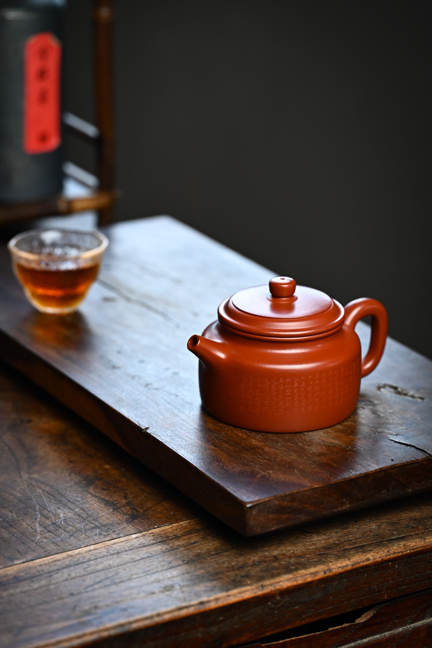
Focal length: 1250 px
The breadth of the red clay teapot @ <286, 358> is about 12cm.
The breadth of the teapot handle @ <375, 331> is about 3cm.
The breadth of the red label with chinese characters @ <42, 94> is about 4cm.
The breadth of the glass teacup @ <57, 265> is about 7cm.
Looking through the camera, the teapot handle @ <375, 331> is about 84cm away.
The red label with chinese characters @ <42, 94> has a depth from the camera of 126cm.
